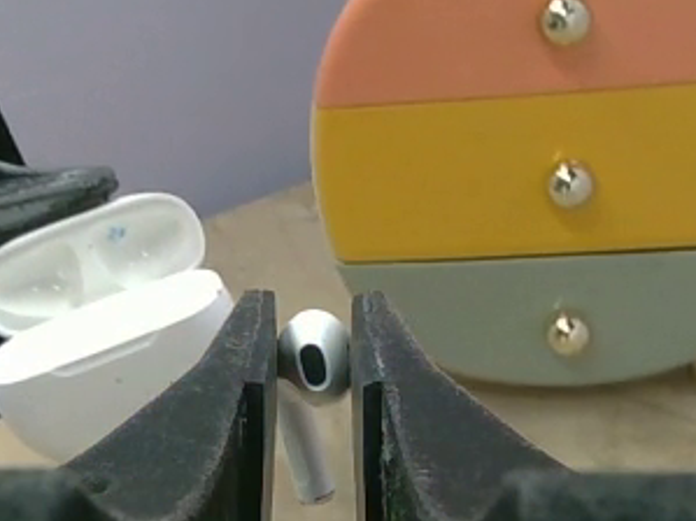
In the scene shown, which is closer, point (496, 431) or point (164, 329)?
point (496, 431)

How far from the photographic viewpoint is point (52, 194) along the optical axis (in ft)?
0.596

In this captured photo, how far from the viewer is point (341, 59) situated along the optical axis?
395mm

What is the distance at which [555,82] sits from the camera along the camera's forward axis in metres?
0.388

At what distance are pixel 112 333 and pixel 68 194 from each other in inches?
1.26

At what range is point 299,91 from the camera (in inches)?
29.80

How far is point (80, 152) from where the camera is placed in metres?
0.680

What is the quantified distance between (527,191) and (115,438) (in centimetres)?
34.4

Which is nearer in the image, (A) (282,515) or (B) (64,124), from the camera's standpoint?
(A) (282,515)

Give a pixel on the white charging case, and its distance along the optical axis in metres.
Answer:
(103, 317), 0.174 metres

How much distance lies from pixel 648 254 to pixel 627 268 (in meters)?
0.011

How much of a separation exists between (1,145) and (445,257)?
0.210 meters

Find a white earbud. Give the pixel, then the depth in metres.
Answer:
[313,352], 0.146 metres

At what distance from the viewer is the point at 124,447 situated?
0.279 feet

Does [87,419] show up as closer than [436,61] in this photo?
Yes

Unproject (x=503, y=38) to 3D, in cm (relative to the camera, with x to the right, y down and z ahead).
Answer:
(6.5, -9.4, 38.2)

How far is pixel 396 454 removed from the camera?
0.083 m

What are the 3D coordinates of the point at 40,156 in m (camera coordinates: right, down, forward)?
(-0.227, -0.077, 0.666)

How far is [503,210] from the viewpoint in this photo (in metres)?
0.419
